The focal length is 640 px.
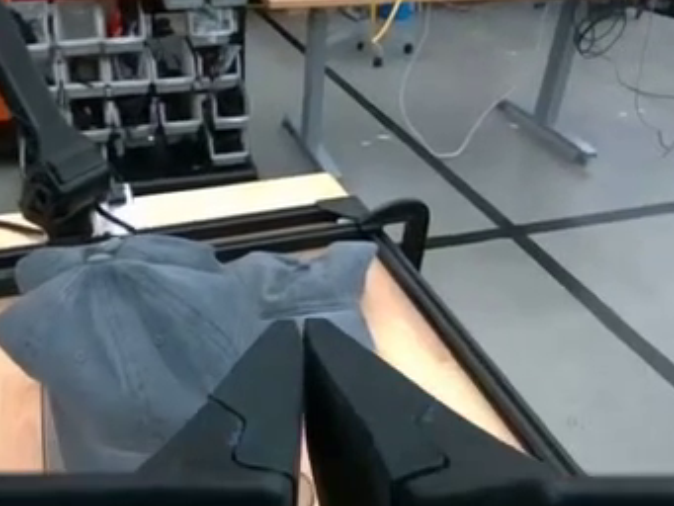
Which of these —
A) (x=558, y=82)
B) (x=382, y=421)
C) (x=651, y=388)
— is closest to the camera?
(x=382, y=421)

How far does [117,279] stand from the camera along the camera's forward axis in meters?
0.434

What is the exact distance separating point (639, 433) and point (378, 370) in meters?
1.909

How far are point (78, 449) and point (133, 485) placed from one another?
16.68 inches

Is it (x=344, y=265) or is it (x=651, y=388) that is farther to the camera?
(x=651, y=388)

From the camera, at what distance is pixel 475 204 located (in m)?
2.690

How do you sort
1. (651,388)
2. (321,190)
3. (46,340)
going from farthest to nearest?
(651,388), (321,190), (46,340)

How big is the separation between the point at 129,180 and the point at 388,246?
1770mm

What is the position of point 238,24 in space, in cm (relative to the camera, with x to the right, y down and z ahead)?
(-35.6, -81.7, 222.5)

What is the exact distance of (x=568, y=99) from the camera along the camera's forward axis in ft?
12.119

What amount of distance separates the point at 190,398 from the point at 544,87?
311.4cm

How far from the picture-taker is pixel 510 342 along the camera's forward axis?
2013mm

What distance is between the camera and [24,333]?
0.411 metres

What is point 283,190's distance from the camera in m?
0.914

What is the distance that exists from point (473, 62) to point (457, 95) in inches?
23.75

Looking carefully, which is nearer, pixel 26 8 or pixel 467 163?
pixel 26 8

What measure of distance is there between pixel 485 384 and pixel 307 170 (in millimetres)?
2195

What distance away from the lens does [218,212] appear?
84.6cm

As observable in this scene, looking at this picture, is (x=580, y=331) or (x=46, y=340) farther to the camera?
(x=580, y=331)

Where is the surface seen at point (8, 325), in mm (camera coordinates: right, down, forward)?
(-231, 51, 418)

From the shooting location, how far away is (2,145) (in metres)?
2.526

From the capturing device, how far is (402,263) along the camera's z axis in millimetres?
777

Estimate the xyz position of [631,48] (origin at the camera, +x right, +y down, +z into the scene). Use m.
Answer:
(1.889, -1.341, 4.457)
